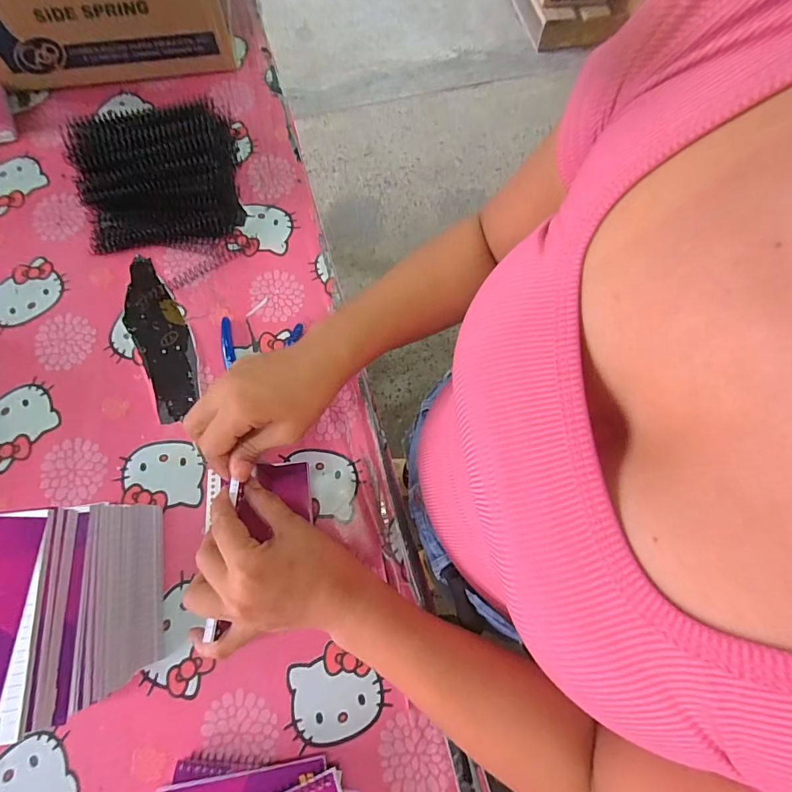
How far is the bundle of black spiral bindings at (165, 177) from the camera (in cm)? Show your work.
Edge pixels: (75, 185), (238, 159)
Actual size ≈ 19.1 cm
Size in pixels = √((238 − 75)² + (185 − 159)²) = 165 px
Focal length ≈ 440 px
Distance from the camera = focal length × actual size ÷ size in pixels = 440 × 19.1 ÷ 165 = 50.9 cm
